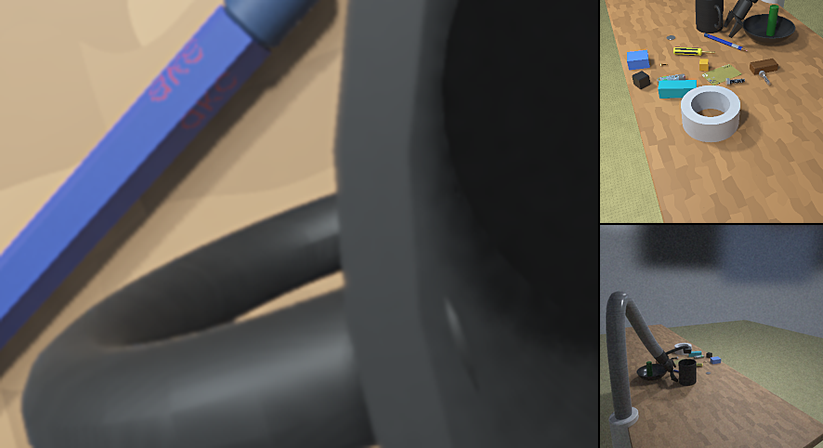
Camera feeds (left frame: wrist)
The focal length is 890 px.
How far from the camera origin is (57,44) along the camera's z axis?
0.14 m

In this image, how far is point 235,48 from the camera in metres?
0.13

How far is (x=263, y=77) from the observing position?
0.14 metres

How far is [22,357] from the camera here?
0.15m
